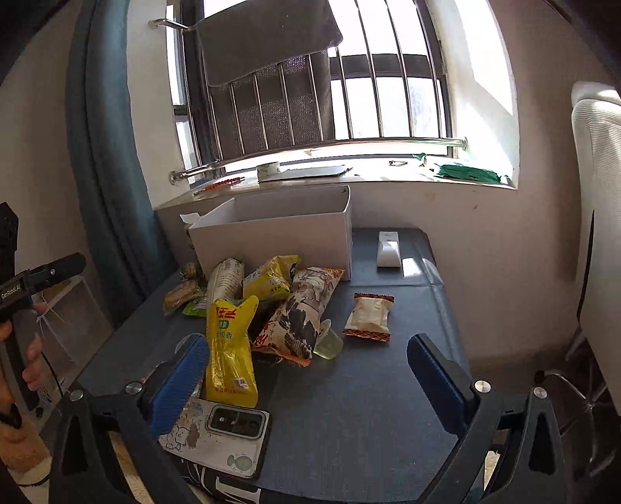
[request] Is point <262, 448> or is point <328, 413> the farther one from the camera? Answer in a sentence.
[reply] Depth comparison of point <262, 448> and point <328, 413>: the farther is point <328, 413>.
[request] Estimate the distance between the camera and point <177, 235>. Report lengths in cm. Tell me briefly.
[reply] The picture puts point <177, 235> at a depth of 77 centimetres.
[request] How far is point <359, 259> from where the picture was taken (cm)? Tell me briefly.
[reply] Measured from the camera, point <359, 259> is 46 centimetres away.
[request] Determine whether point <344, 322> is located at a distance greater than 70 centimetres from the camera. True or false?
[reply] false
[request] Can you tell how far point <233, 108> is from the camera (cm)? Tell me briefly.
[reply] Measured from the camera, point <233, 108> is 90 centimetres away.
